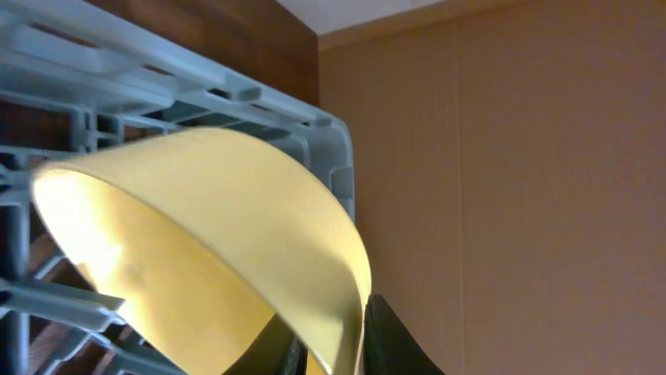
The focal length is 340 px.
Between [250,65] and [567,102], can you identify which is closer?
[250,65]

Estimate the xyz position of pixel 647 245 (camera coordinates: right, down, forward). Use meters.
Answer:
(0.331, 0.061, 0.349)

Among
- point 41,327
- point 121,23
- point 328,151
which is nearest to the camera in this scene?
point 121,23

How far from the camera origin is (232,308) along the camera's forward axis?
0.470 ft

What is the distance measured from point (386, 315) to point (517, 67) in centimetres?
42.1

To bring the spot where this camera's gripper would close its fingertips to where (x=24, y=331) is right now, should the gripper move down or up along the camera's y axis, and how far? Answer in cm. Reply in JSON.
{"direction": "down", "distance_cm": 3.5}

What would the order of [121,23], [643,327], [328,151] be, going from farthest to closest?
1. [643,327]
2. [328,151]
3. [121,23]

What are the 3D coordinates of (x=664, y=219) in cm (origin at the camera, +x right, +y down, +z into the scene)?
(34.3, 3.3, 34.4)

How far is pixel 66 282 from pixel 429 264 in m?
0.377

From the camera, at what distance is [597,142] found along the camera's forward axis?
0.367 metres

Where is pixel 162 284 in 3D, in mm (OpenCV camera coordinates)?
(-73, 43, 147)

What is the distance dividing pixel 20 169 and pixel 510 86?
0.452m

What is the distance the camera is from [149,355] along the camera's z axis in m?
0.207

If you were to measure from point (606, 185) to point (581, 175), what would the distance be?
0.083ft

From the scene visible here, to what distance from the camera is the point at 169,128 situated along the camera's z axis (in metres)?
0.239

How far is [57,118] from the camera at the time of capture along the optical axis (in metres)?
0.189

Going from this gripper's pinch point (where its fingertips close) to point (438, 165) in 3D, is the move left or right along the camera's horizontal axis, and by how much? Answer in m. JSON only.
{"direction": "right", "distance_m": 0.140}

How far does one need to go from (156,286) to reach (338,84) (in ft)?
1.318

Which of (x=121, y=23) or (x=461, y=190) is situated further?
(x=461, y=190)

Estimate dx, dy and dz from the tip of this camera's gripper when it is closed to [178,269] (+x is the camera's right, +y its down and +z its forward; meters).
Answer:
(-0.067, 0.001, 0.054)

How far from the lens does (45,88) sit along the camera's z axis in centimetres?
15.9

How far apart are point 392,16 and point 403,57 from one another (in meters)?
0.058

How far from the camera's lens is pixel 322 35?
486 mm

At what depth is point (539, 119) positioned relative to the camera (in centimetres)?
38.9

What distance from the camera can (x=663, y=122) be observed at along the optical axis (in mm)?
346

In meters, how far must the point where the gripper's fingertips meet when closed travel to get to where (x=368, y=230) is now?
0.382

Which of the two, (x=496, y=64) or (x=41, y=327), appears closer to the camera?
(x=41, y=327)
